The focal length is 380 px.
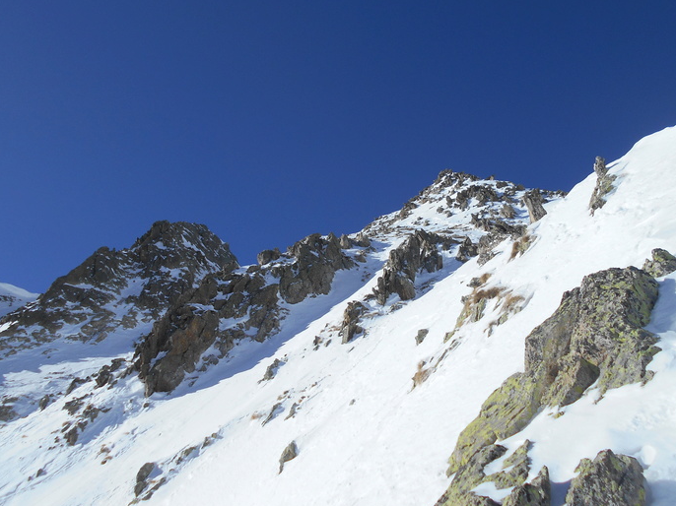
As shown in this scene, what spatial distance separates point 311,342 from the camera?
41.3m

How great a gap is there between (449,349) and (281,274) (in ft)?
150

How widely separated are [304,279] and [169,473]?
37.1 metres

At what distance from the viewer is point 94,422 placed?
125 feet

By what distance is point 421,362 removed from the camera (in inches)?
857

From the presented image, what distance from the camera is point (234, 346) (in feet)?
161

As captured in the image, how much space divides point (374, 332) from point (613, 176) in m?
22.9

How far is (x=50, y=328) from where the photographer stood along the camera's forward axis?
6519 centimetres

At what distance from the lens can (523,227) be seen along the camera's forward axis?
3423cm

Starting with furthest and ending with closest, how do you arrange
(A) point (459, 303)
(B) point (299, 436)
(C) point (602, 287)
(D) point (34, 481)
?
1. (D) point (34, 481)
2. (A) point (459, 303)
3. (B) point (299, 436)
4. (C) point (602, 287)

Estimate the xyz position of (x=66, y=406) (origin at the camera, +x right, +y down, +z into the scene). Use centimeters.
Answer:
(-2952, 1671, 4170)

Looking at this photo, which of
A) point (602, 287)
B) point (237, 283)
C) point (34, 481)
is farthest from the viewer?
point (237, 283)

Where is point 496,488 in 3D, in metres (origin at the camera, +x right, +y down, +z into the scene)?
(3.44, 5.14, 8.22)

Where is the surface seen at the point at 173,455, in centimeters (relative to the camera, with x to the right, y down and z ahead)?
(-1283, 1587, 2992)

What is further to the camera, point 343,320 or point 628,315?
point 343,320

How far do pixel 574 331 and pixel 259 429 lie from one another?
23.9 m

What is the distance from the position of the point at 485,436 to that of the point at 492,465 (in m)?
1.60

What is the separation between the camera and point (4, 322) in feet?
223

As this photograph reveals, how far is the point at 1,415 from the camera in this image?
1757 inches

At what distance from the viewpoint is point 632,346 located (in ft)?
31.1

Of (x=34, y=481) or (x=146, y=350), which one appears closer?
(x=34, y=481)

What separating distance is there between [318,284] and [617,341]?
54.2 m
